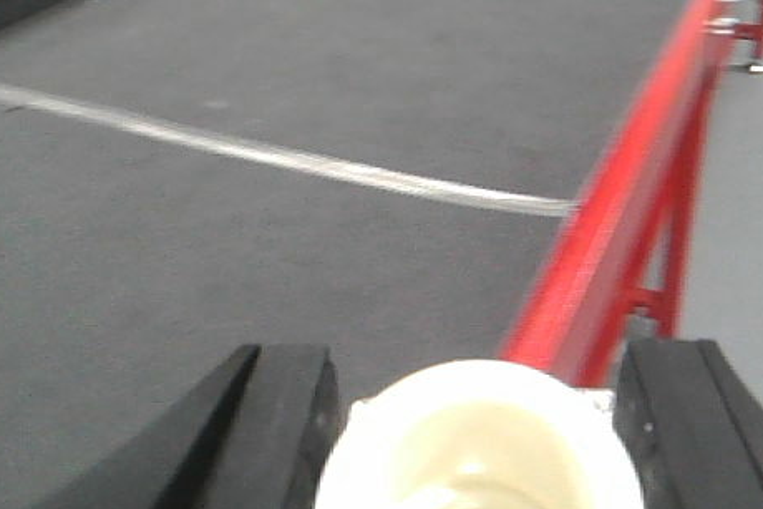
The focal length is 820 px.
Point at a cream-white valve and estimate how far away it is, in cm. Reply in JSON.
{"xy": [483, 465], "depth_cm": 14.0}
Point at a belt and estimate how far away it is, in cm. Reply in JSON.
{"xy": [286, 48], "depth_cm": 106.3}
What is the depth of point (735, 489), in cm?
8.7
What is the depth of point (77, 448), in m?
0.525
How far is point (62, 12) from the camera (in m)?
1.238
